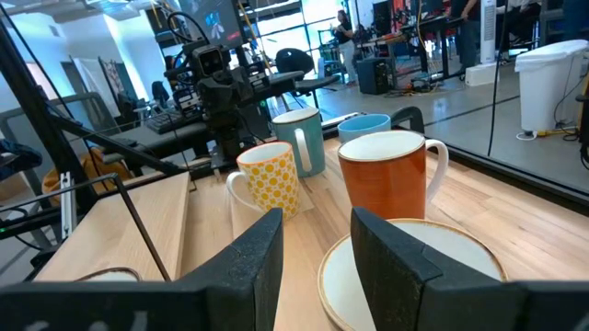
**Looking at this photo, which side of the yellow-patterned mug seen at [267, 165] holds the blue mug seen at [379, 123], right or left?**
right

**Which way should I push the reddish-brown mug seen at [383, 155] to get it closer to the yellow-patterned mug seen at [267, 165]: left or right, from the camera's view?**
left

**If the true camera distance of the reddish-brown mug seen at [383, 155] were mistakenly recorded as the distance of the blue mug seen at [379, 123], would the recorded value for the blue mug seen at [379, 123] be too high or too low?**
too low

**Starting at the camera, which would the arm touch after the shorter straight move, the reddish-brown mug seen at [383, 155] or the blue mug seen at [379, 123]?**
the reddish-brown mug

